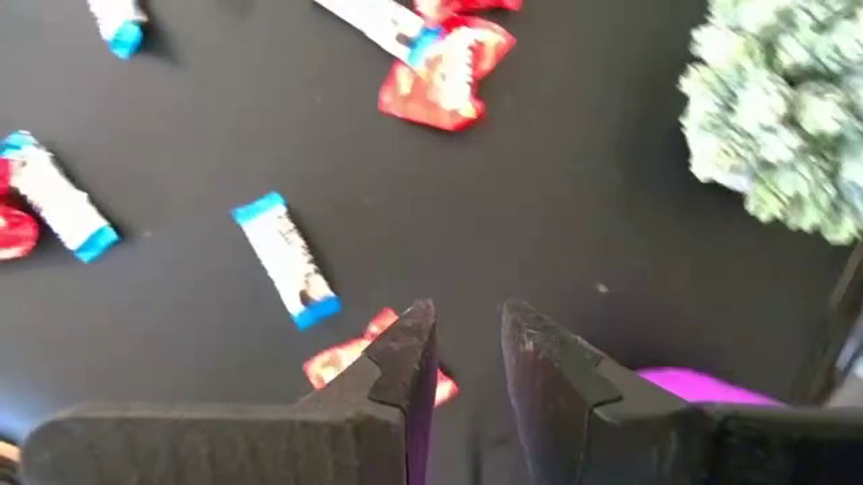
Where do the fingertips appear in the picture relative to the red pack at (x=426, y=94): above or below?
below

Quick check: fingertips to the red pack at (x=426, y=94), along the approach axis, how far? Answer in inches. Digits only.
8.6

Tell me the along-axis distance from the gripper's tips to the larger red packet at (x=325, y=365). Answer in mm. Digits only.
163

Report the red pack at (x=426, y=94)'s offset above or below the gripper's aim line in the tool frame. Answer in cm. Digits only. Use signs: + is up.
5.1

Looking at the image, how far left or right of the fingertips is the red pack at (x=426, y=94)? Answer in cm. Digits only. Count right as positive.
-1.6

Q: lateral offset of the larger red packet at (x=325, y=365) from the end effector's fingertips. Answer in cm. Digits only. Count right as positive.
-8.7

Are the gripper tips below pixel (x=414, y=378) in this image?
no

